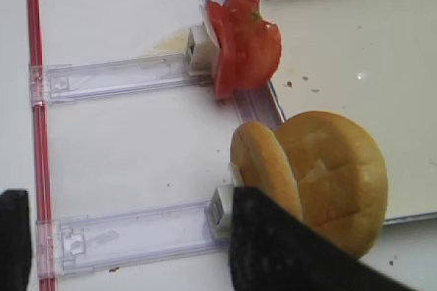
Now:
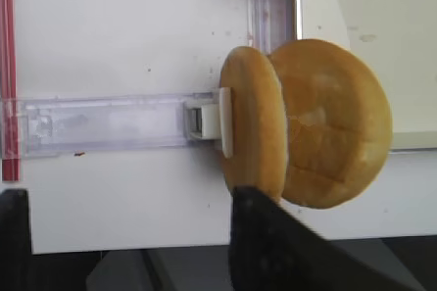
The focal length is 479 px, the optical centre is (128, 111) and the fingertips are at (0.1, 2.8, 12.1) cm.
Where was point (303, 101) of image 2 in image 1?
[303, 162]
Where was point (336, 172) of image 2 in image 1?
[350, 205]
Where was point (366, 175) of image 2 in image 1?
[377, 196]
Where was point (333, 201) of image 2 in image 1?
[360, 239]
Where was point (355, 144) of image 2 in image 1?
[354, 170]
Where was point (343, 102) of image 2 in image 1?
[332, 143]
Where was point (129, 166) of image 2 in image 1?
[163, 275]
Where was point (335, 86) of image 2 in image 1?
[322, 136]
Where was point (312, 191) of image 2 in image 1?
[338, 238]
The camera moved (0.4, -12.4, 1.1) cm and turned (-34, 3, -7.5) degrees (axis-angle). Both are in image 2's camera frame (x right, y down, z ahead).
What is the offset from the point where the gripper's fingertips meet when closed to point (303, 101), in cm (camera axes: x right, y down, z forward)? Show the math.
In image 1: (303, 162)
Lens distortion: small
Corrected for the turn = (303, 162) rotated by (34, -3, 7.5) degrees = (303, -115)
Shift in y = -115 - 101 = -216 px
Pixels from centre = -115 - 111 = -226 px
Depth = (focal length × move down - pixels from centre × move ahead) / shift = (479 × (-12.4) - (-226) × 1.1) / (-216) = (-5939.6 - (-248.6)) / (-216) = -5691 / (-216) = 26.3 cm
Right of the camera = (x - centre x) × depth / focal length = (303 - 128) × 26.3 / 479 = 9.6 cm
Down from the camera = (y - centre y) × depth / focal length = (101 - 111) × 26.3 / 479 = -0.5 cm
From the fingertips = (right, down, depth) - fingertips = (9.6, -0.5, 26.3) - (0.1, 2.8, 12.1) = (9.5, -3.3, 14.2) cm
Would the fingertips close on that exact spot? no
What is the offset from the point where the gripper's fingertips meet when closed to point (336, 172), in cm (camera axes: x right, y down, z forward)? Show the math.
In image 1: (350, 205)
Lens distortion: small
Corrected for the turn = (350, 205) rotated by (34, -3, 7.5) degrees = (334, -60)
Shift in y = -60 - 172 = -232 px
Pixels from centre = -60 - 111 = -171 px
Depth = (focal length × move down - pixels from centre × move ahead) / shift = (479 × (-12.4) - (-171) × 1.1) / (-232) = (-5939.6 - (-188.1)) / (-232) = -5751.5 / (-232) = 24.8 cm
Right of the camera = (x - centre x) × depth / focal length = (336 - 128) × 24.8 / 479 = 10.8 cm
Down from the camera = (y - centre y) × depth / focal length = (172 - 111) × 24.8 / 479 = 3.2 cm
From the fingertips = (right, down, depth) - fingertips = (10.8, 3.2, 24.8) - (0.1, 2.8, 12.1) = (10.7, 0.4, 12.7) cm
Would the fingertips close on that exact spot? no
